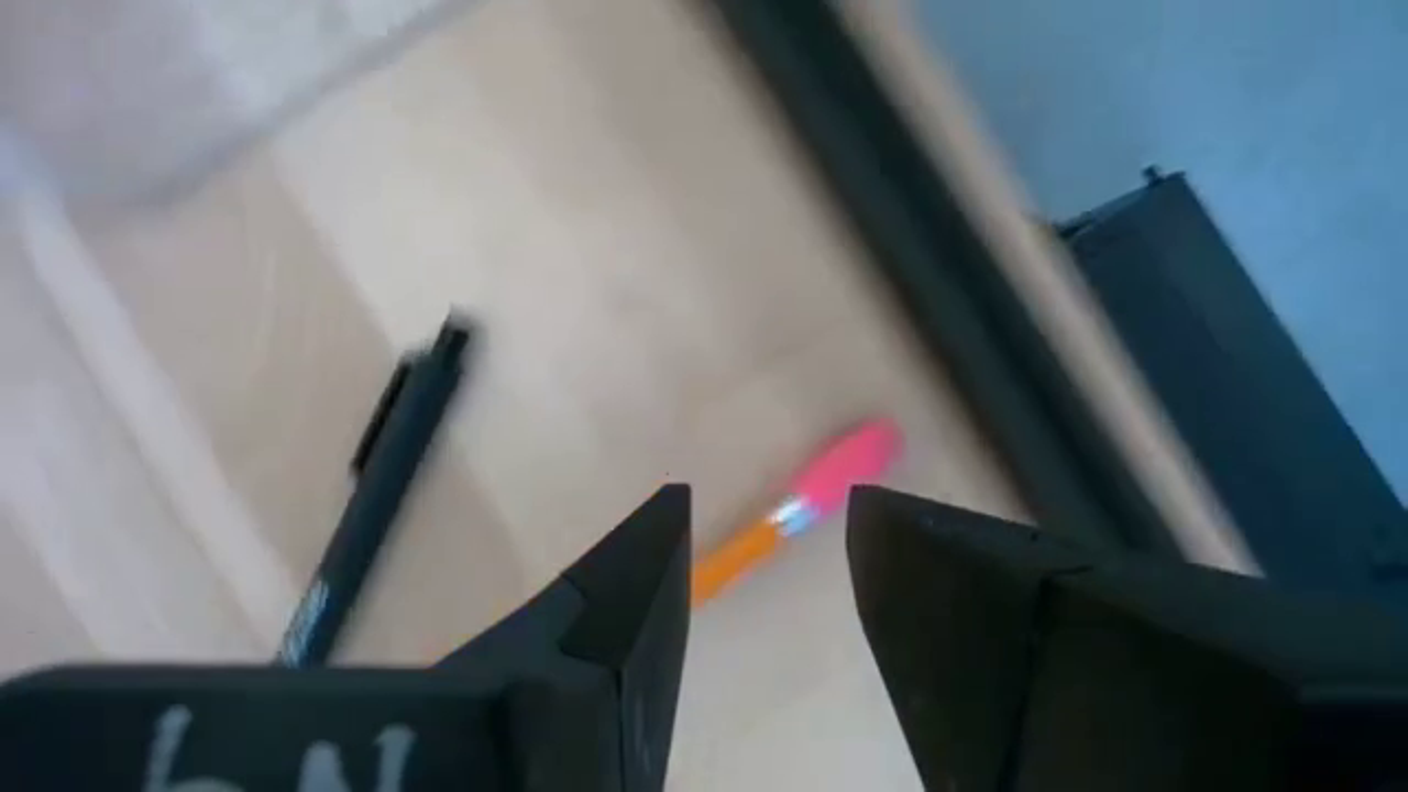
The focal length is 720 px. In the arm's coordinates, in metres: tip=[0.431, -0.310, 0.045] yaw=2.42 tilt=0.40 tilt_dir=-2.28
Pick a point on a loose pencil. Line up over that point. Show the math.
Loose pencil: pixel (790, 511)
Going straight down, the gripper lands at: (754, 485)
Error right in the image ≈ 0.009 m
Error up in the image ≈ -0.006 m
Image right, in the arm's axes = (cos(yaw), sin(yaw)) = (cos(2.42), sin(2.42)) = (-0.751, 0.661)
Image up, in the arm's axes = (-sin(yaw), cos(yaw)) = (-0.661, -0.751)
Move = error right * image right + error up * image up = 0.009 * (-0.751, 0.661) + (-0.006) * (-0.661, -0.751) = (-0.003, 0.010) m
Target = tip + move = (0.431, -0.310) + (-0.003, 0.010) = (0.428, -0.300) m
Distance to move = sqrt((-0.003)^2 + 0.010^2) = 0.010 m
Lined up before moving (within 0.02 m)? 0.010 < 0.02, so yes
